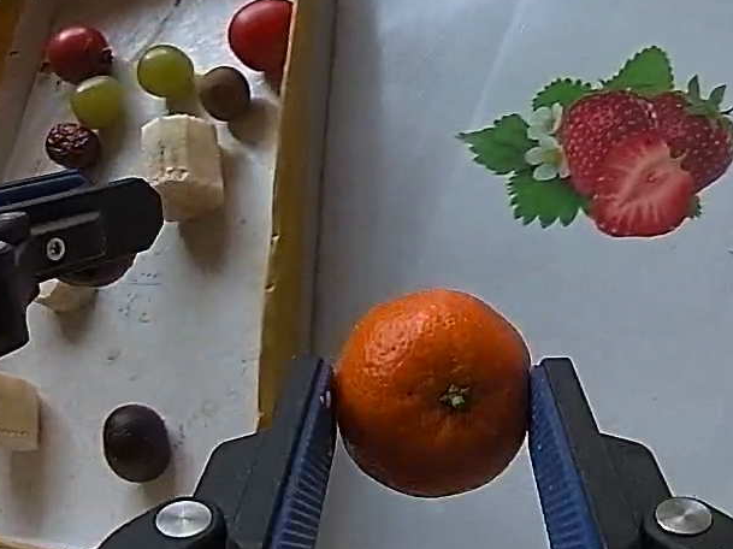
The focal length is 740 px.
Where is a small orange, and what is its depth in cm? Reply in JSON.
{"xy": [430, 382], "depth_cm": 11.3}
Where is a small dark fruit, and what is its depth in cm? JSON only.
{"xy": [136, 437], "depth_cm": 22.9}
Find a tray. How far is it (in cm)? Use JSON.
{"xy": [196, 334], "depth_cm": 26.3}
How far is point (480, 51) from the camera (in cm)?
28.5
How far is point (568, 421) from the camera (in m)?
0.098
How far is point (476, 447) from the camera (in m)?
0.111
